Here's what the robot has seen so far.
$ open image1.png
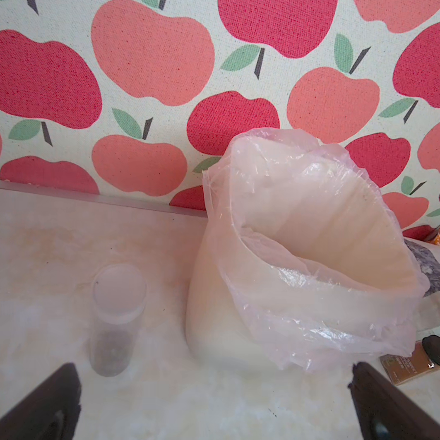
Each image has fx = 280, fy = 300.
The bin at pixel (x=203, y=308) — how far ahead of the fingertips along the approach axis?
approx. 20.1 centimeters

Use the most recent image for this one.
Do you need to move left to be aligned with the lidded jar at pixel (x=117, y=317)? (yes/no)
yes

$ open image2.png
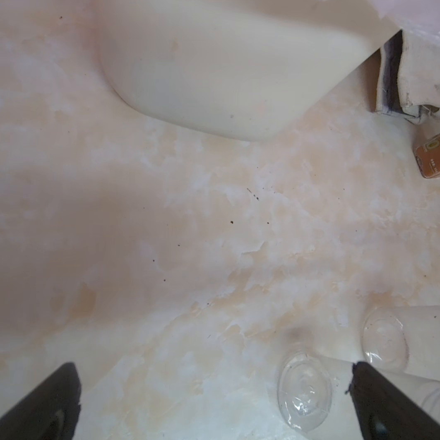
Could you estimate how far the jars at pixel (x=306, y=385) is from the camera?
approx. 22.5 centimeters

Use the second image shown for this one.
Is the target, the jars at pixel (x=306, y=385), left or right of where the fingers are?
right

